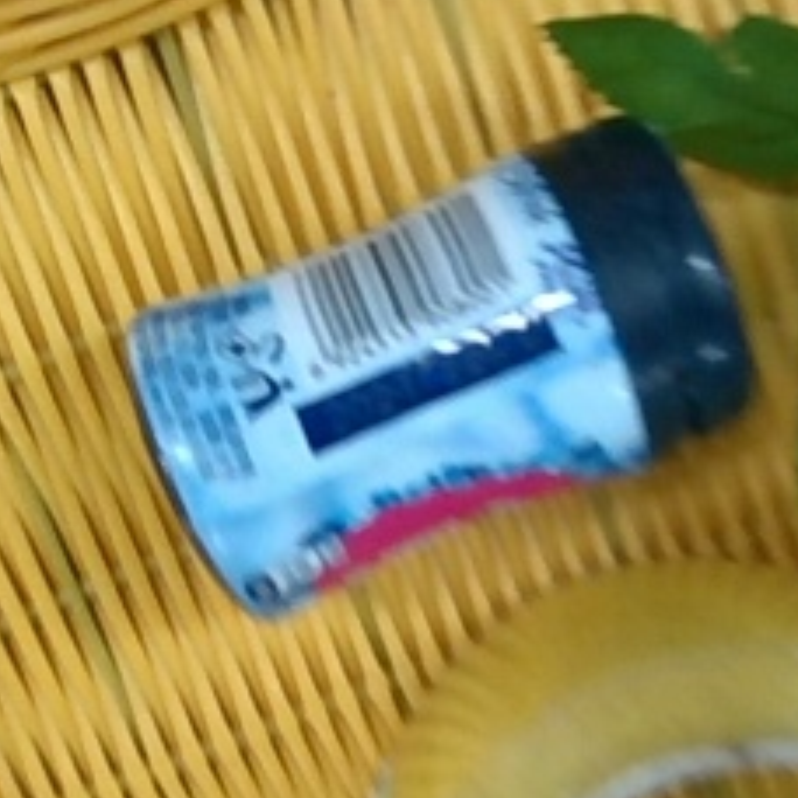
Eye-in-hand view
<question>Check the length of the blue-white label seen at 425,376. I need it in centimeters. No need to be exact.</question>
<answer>Maybe 6 cm.</answer>
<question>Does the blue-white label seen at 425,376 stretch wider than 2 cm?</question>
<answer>Yes</answer>
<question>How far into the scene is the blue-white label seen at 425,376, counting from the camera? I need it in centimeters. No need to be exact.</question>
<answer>Roughly 17 cm from the viewpoint.</answer>
